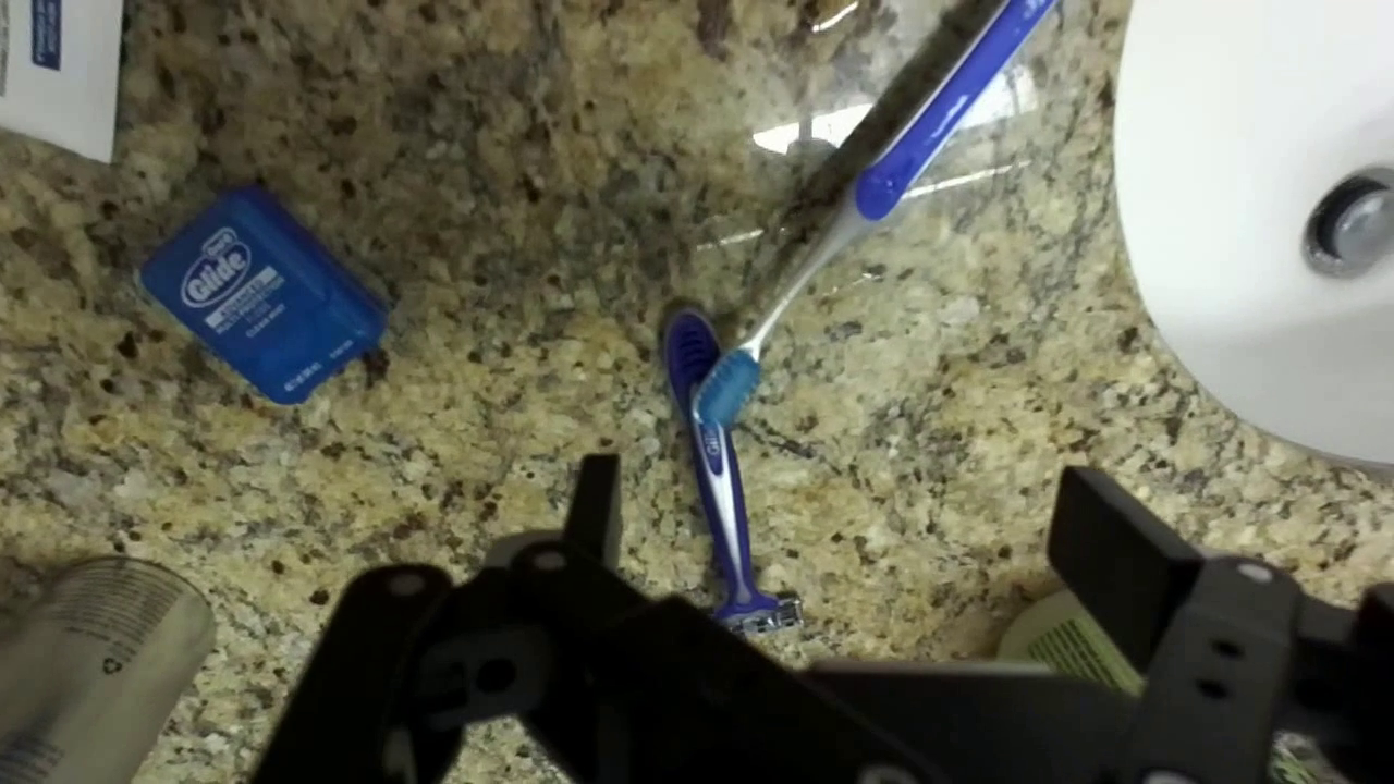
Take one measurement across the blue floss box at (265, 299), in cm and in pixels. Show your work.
True size: about 4.1 cm
Edges: (213, 353), (320, 243)
Size in the image = sqrt((320 - 213)^2 + (353 - 243)^2) = 153 px
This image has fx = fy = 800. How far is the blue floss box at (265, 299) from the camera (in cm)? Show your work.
Distance from the camera = focal length * true size / size in the image = 800 * 4.1 / 153 = 21.4 cm
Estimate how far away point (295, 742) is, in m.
0.080
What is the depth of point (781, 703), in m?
0.080
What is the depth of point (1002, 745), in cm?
8.4
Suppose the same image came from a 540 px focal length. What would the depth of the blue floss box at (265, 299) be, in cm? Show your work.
Distance from the camera = focal length * true size / size in the image = 540 * 4.1 / 153 = 14.5 cm
